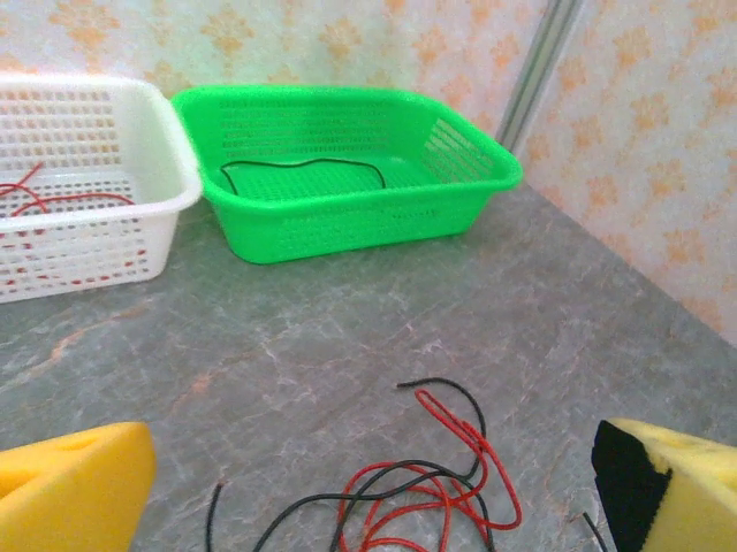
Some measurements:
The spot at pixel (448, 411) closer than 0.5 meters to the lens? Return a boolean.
true
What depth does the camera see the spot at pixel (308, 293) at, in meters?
roughly 0.448 meters
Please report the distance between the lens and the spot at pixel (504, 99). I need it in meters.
roughly 0.773 meters
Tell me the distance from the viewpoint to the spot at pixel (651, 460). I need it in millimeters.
roughly 74 millimeters
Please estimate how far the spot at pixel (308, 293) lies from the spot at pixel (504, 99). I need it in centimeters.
roughly 54.5 centimeters
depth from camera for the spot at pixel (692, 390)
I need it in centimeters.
roughly 44.7 centimeters
